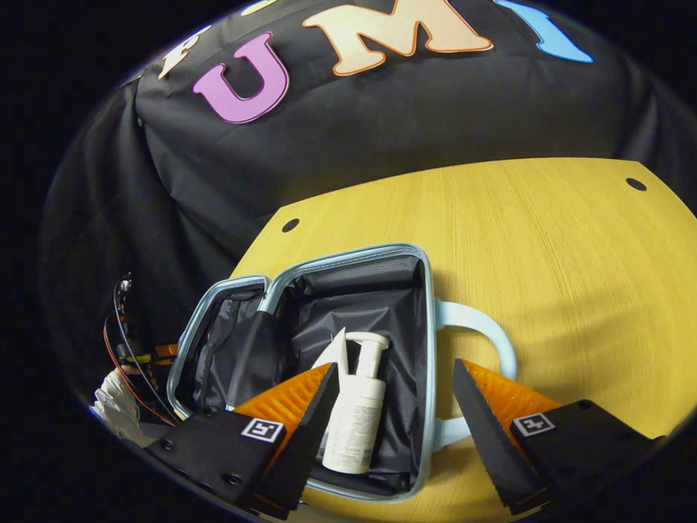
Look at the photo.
closer to camera (the white tube at pixel (x=335, y=353) vs the point at (x=338, y=154)): the white tube at pixel (x=335, y=353)
estimated 3D distance, the wooden table at pixel (x=586, y=271) to the white tube at pixel (x=335, y=353): 339 millimeters
camera range to the white pump bottle at pixel (x=356, y=420): 171 millimeters
